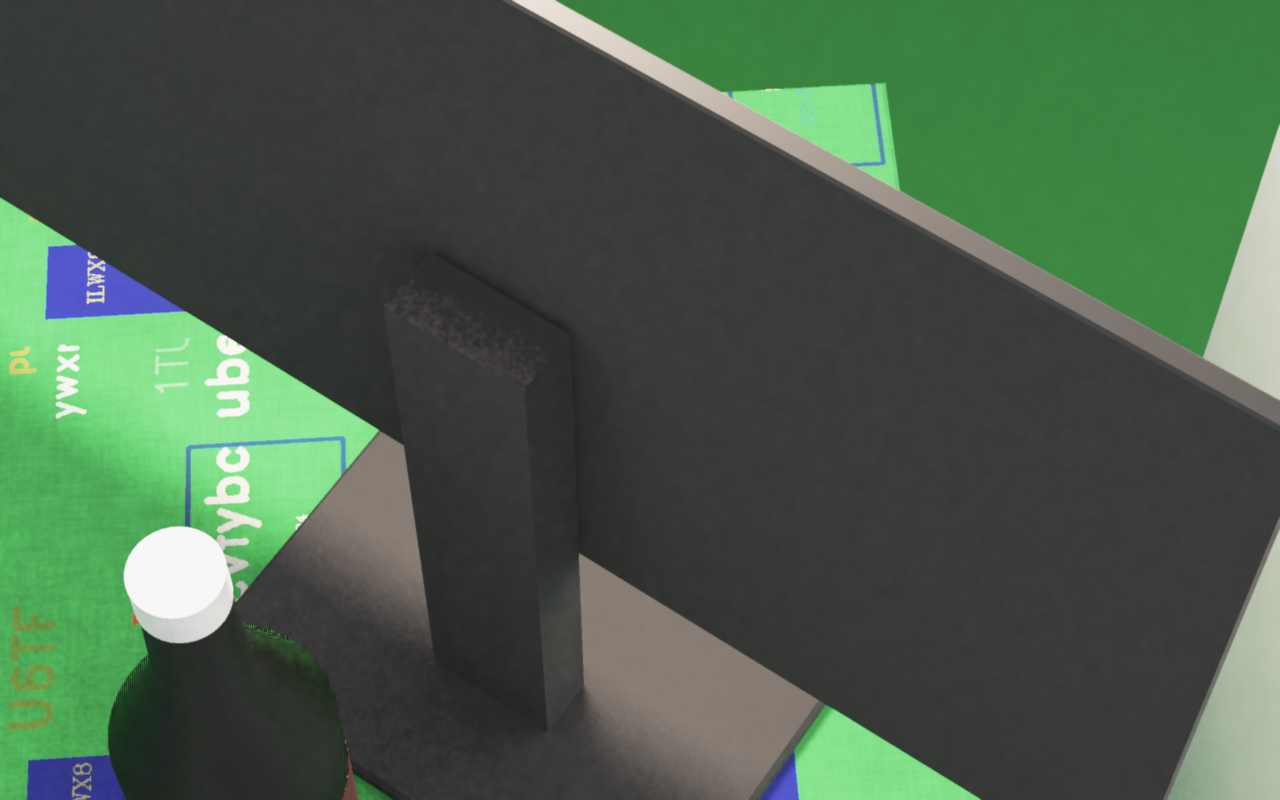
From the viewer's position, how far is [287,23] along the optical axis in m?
0.885

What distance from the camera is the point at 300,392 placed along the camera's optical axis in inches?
48.84

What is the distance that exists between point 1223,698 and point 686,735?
52.1 centimetres

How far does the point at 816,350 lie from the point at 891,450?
42 mm

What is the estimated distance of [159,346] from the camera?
1.252m

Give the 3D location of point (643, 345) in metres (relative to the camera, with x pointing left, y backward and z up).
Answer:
(-0.001, -0.907, 0.017)

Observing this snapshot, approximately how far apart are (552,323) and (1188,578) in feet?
0.749

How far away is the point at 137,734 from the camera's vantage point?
934 millimetres

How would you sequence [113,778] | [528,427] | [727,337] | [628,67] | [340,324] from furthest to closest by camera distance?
[113,778] > [340,324] > [528,427] > [727,337] > [628,67]

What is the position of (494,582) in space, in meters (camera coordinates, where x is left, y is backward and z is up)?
(0.053, -1.062, -0.066)

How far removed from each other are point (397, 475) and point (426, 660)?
85 millimetres

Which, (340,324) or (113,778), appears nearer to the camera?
(340,324)

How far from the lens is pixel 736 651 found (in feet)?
3.839

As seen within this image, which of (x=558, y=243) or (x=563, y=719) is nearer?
(x=558, y=243)

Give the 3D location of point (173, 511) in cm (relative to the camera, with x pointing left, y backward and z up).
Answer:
(19.3, -121.2, -4.6)

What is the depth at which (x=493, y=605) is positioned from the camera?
1080mm

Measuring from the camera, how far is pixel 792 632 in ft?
3.300

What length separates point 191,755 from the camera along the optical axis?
0.923 metres

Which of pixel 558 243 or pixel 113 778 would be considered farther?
pixel 113 778

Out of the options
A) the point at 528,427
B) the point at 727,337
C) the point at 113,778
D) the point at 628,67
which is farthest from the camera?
the point at 113,778

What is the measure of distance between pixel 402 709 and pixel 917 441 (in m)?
0.371

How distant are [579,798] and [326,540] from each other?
0.153 meters

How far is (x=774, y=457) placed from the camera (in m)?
0.912
